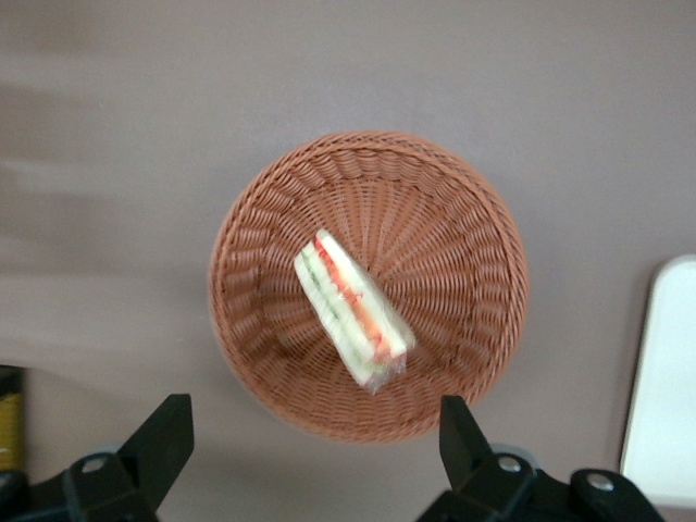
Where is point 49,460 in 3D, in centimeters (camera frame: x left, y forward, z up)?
(34.2, 47.6, -22.0)

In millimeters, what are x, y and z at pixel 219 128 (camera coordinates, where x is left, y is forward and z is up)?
(133, 424, 139)

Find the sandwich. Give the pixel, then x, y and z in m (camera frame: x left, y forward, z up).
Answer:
(350, 307), at (0.000, 0.352, -0.034)

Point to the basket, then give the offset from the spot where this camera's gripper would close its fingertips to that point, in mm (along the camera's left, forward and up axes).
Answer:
(457, 216), offset (-116, 249, 101)

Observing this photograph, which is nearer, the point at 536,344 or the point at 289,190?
the point at 289,190

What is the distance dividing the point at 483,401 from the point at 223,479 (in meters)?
0.303

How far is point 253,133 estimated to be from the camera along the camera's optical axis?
42.4cm

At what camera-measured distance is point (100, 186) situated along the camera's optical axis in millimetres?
435

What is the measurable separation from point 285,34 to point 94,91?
0.202 metres

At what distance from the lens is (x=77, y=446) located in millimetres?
474

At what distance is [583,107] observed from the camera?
1.357 ft

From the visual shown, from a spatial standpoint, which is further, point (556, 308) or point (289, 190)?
point (556, 308)

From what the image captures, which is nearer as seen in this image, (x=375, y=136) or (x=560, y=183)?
(x=375, y=136)

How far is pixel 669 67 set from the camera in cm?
40.7

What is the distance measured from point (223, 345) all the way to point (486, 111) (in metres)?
0.343

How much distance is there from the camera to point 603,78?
1.344ft

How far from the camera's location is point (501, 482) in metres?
0.097

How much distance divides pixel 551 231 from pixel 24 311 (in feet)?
1.858

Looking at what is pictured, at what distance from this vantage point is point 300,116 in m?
0.421
